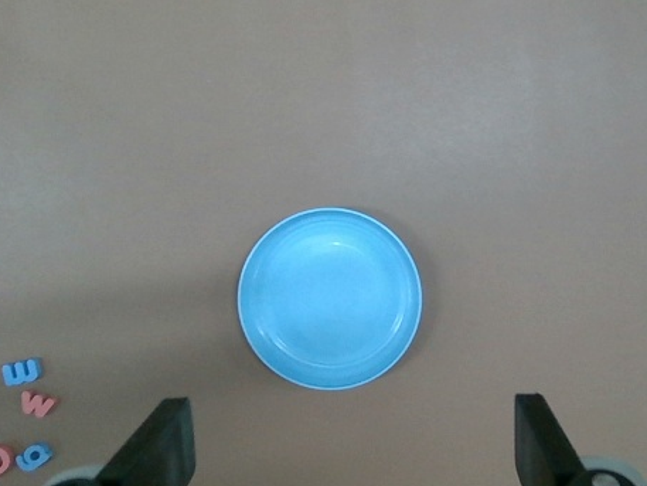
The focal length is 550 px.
Operator: the blue plate located at x=329, y=292 broader than 40 centimeters
Answer yes or no.
Robot: No.
Operator: What's the distance to the blue plate located at x=329, y=292 from the camera position?
Robot: 60.6 centimeters.
Operator: Estimate depth: the small blue foam letter located at x=21, y=371.
Robot: 60.4 centimeters.
